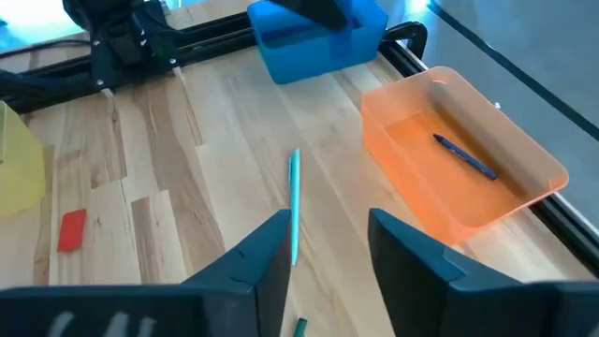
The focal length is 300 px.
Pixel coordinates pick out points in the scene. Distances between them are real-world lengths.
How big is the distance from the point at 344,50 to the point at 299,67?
0.071 metres

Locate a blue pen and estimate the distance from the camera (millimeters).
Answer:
(463, 155), 368 millimeters

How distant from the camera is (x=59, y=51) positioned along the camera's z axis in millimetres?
524

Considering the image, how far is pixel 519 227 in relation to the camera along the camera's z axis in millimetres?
323

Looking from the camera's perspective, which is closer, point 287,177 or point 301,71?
point 287,177

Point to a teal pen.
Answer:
(295,206)

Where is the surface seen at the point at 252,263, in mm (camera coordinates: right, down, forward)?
(-12, 21, 66)

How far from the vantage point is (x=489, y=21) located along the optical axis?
200.3 cm

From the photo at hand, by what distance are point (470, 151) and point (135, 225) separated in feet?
1.333

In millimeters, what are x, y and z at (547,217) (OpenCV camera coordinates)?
(258, 52, 321)

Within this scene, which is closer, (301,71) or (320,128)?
(320,128)

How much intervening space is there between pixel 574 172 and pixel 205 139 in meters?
1.629

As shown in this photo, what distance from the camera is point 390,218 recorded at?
0.095 metres

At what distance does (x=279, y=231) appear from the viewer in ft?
0.276

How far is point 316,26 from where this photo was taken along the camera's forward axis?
515mm

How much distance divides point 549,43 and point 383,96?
7.086ft

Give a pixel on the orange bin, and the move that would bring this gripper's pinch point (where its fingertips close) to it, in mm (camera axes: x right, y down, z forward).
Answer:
(459, 173), offset (173, -13, 252)

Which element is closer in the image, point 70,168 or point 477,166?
point 477,166

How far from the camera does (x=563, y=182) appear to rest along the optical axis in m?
0.279

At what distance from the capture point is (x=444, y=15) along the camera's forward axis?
2.076m
